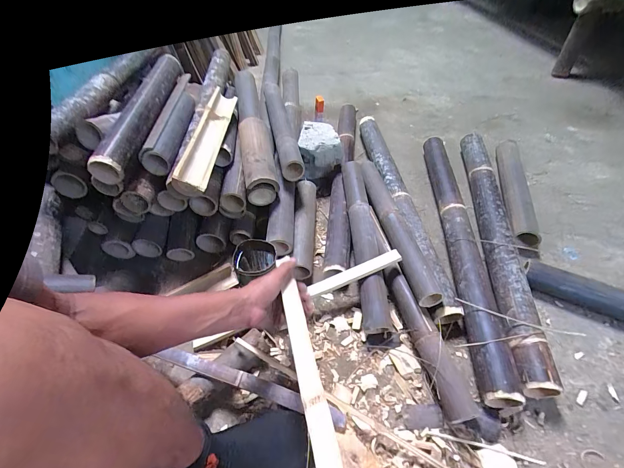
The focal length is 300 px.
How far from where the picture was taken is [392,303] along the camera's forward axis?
0.700 m

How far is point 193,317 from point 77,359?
0.250 metres

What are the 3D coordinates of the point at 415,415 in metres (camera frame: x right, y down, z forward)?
(0.185, 0.324, 0.544)

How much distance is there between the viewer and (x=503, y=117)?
1.138 meters

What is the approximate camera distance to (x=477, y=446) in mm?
510

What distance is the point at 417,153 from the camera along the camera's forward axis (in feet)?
3.481

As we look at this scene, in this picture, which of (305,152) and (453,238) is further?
(305,152)

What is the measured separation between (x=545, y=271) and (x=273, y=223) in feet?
2.038

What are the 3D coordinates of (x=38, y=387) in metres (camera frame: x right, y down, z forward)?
(-0.147, 0.082, 0.163)

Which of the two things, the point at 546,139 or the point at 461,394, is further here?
the point at 546,139

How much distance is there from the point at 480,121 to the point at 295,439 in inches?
46.95

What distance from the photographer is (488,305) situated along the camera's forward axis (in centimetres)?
62.2

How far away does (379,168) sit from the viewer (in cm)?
97.3

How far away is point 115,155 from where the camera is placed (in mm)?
566

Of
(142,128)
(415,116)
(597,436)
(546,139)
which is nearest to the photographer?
(597,436)

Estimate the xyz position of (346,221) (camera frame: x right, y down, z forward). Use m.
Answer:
(0.091, -0.033, 0.802)

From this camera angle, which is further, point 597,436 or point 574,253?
point 574,253

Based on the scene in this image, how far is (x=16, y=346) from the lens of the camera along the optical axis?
0.160 meters

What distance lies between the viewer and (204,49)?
1.275 meters

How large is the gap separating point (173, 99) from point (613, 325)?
1130 mm

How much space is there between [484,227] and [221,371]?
0.696 metres

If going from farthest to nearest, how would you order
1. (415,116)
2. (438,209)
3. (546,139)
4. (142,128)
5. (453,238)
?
(415,116) → (546,139) → (438,209) → (453,238) → (142,128)

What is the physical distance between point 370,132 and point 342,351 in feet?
2.464
